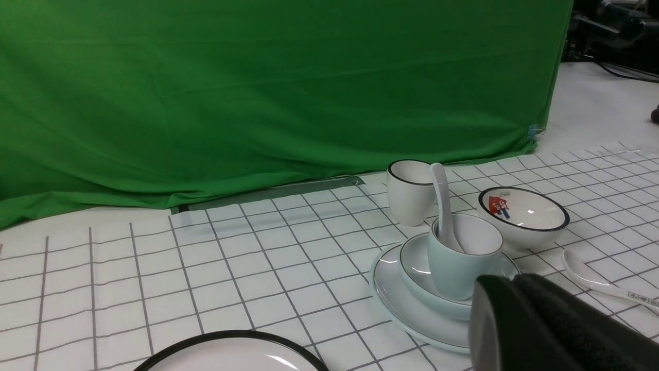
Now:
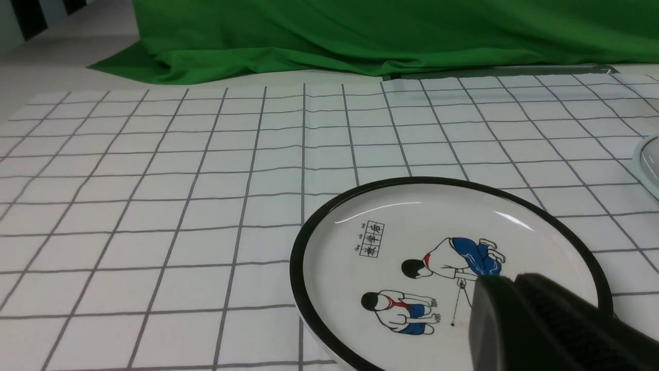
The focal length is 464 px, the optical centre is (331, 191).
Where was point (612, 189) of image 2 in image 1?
[358, 305]
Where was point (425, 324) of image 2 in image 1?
out of view
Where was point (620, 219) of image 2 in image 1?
[363, 334]
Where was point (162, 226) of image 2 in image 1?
out of view
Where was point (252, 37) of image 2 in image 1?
[26, 184]
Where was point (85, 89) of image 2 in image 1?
out of view
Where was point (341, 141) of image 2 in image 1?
[133, 295]
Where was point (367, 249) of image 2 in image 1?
out of view
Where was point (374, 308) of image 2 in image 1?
out of view
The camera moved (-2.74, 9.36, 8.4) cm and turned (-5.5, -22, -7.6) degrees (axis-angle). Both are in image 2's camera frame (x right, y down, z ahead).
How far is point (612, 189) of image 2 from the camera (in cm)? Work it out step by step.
In image 1: (358, 305)
Lens distortion: small
Without the rotation = (358, 305) rotated by (5.5, 22, 7.6) degrees = (533, 282)
Shift in y = 282 - 189 = 93 px
Pixels from centre = 282 - 191 = 91 px
Depth = (focal length × move down - pixels from centre × move ahead) / shift = (464 × 9.36 - 91 × 8.4) / 93 = (4343.04 - 764.4) / 93 = 3578.64 / 93 = 38.5 cm
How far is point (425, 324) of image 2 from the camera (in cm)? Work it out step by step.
In image 1: out of view, so can't triangulate
Depth by eye ≈ 26.7 cm
